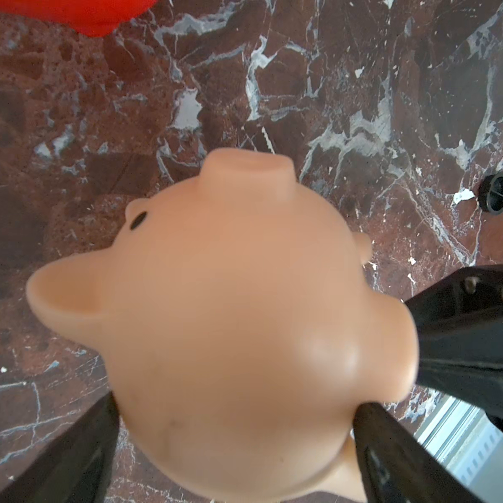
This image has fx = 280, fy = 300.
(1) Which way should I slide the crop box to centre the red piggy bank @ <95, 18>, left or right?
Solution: Left
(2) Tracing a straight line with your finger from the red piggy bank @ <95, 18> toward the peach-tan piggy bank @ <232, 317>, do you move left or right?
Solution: Right
